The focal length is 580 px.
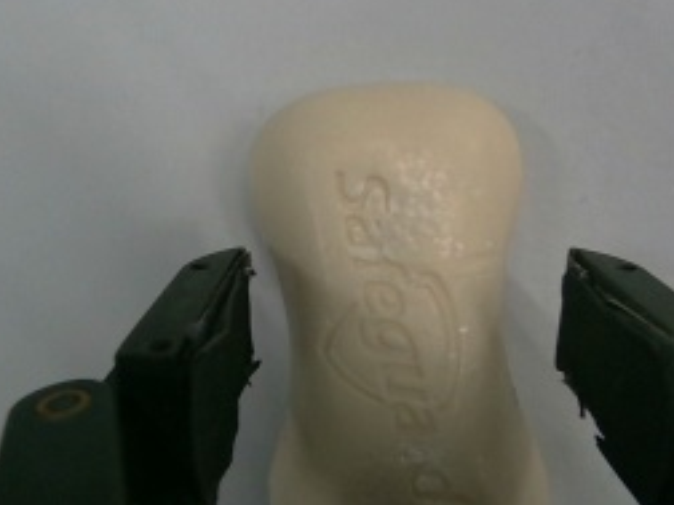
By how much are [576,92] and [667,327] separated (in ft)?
0.246

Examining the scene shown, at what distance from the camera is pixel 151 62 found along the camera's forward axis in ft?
0.435

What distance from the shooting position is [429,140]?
10.0 centimetres

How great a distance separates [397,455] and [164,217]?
7.3 cm

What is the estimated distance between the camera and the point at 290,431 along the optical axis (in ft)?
0.296

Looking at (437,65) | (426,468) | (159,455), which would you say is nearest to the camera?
(159,455)

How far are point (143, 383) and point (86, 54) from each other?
0.095m

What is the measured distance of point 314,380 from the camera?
0.102m

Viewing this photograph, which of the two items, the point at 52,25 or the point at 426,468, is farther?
the point at 52,25

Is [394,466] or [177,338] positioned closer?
[177,338]

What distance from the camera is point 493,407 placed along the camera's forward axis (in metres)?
0.100

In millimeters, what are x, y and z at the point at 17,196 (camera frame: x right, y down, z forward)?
(-72, -13, 133)

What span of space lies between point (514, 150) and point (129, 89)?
3.36 inches

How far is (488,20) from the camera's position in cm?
13.0

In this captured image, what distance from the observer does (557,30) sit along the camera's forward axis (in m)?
0.129

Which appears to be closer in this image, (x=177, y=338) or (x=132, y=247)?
(x=177, y=338)

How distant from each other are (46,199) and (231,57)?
0.172 ft

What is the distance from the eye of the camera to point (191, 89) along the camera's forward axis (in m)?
0.132

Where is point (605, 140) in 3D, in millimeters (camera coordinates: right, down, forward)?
(60, -25, 128)

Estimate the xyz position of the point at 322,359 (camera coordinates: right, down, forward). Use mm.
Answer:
(-2, 18, 101)

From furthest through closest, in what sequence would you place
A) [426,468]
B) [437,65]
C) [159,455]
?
1. [437,65]
2. [426,468]
3. [159,455]

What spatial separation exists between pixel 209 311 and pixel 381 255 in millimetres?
32

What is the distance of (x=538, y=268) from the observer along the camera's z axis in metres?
0.129
